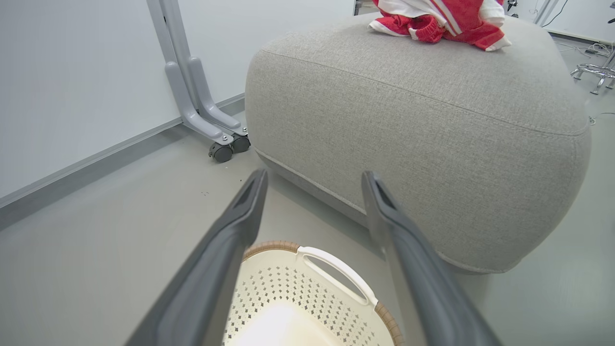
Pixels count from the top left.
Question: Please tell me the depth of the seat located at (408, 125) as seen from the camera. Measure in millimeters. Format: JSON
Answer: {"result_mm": 297}

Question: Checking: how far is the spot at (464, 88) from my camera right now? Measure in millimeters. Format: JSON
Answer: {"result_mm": 281}

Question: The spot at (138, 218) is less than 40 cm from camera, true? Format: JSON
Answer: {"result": false}

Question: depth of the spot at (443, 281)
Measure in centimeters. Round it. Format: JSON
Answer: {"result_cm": 6}

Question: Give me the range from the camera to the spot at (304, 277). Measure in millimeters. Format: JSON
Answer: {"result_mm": 337}

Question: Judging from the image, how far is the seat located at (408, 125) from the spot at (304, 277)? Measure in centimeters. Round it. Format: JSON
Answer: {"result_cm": 25}

